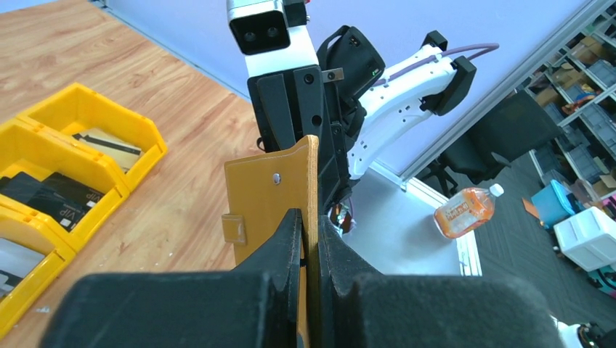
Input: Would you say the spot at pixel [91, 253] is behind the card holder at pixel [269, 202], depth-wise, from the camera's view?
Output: Yes
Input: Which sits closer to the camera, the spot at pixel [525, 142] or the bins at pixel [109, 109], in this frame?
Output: The bins at pixel [109, 109]
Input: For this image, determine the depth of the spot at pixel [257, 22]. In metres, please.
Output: 0.226 m
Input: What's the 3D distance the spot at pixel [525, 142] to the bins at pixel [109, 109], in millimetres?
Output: 2514 mm
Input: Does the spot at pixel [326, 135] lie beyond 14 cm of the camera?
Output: Yes
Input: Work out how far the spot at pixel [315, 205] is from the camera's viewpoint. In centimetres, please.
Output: 12.7 cm
